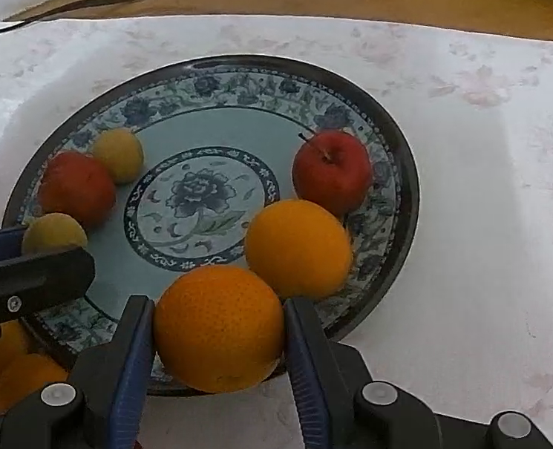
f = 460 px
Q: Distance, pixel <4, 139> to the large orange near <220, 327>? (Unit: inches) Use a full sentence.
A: Measured in 3D, the distance from pixel <4, 139> to the large orange near <220, 327> is 8.7 inches.
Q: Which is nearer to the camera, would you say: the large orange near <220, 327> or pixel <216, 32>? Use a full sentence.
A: Of pixel <216, 32> and the large orange near <220, 327>, the one nearer the lens is the large orange near <220, 327>.
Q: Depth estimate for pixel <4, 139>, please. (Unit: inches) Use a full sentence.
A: From where the picture was taken, pixel <4, 139> is about 9.7 inches away.
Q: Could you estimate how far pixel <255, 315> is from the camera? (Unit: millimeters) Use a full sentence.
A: The distance between the lens and pixel <255, 315> is 110 millimeters.
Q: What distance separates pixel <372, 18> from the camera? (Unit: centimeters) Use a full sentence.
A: Looking through the camera, pixel <372, 18> is about 29.1 centimeters away.
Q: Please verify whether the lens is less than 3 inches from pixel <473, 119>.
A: no
